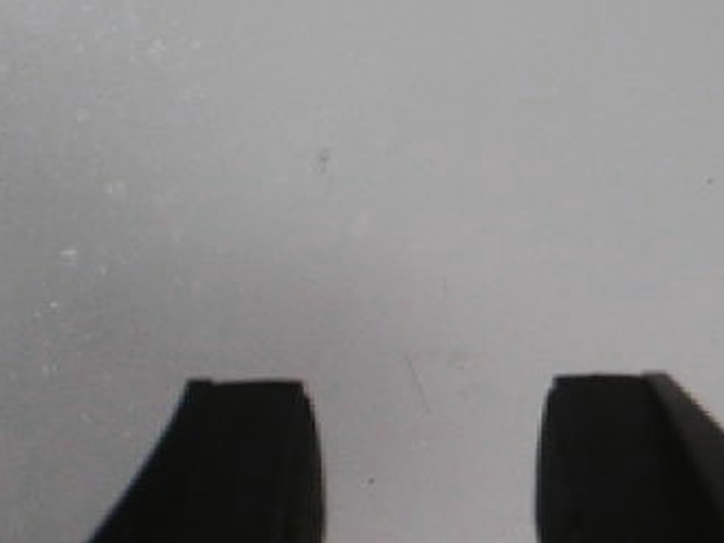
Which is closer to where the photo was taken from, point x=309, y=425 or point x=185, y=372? point x=309, y=425
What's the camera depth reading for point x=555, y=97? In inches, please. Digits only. 11.7
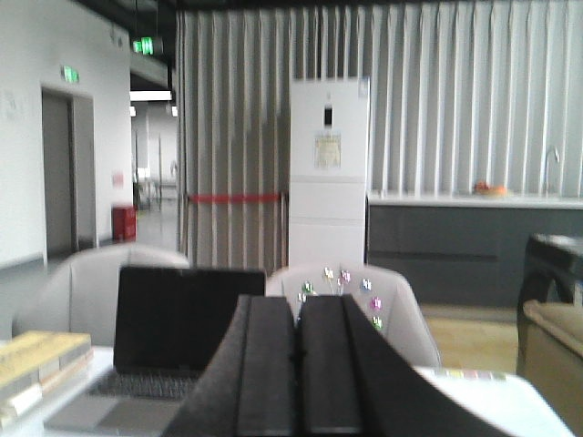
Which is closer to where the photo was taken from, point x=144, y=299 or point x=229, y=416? point x=229, y=416
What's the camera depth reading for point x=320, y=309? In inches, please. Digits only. 4.3
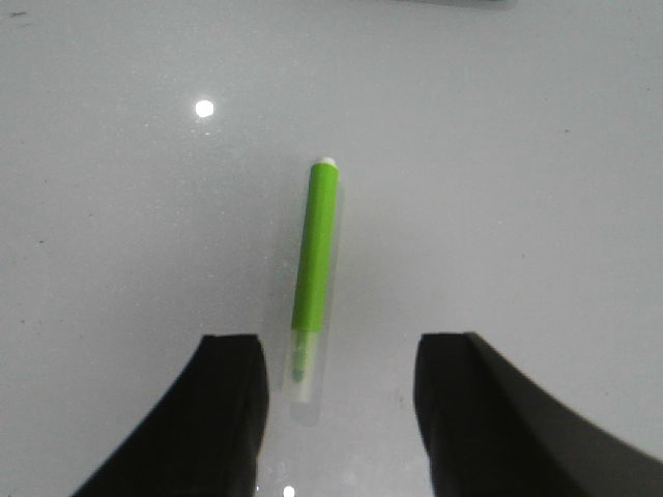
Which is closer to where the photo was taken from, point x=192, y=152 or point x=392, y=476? point x=392, y=476
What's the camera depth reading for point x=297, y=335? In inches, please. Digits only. 10.8
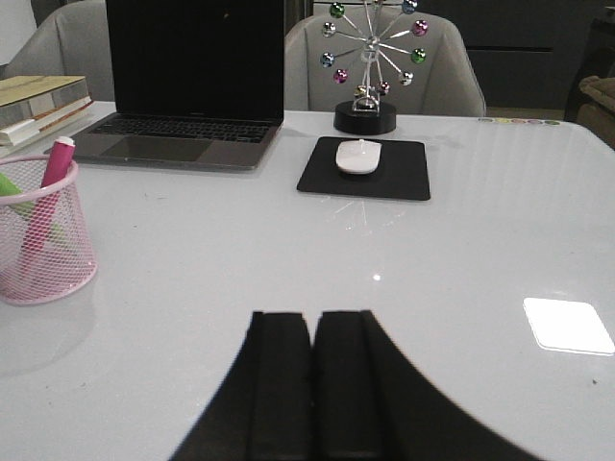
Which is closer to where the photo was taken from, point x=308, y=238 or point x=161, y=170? point x=308, y=238
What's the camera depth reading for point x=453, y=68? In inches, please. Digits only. 36.7
